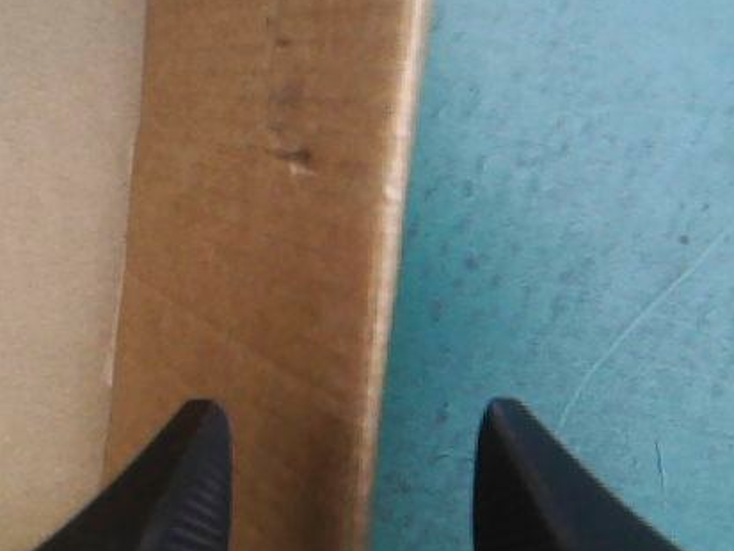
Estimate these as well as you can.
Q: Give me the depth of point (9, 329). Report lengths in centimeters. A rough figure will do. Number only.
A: 22
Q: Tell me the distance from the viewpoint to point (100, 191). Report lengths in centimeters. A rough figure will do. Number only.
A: 22
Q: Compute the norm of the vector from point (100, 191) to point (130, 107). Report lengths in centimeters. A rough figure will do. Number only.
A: 2
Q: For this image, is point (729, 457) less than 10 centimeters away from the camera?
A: No.
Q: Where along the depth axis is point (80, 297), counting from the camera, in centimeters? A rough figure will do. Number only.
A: 22
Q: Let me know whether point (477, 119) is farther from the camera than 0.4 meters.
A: No.
